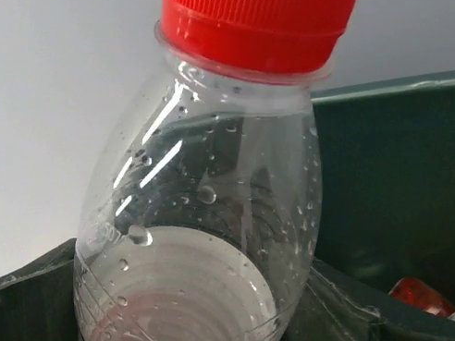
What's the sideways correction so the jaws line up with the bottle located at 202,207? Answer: 0.6cm to the right
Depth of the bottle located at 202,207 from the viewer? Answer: Roughly 9.8cm
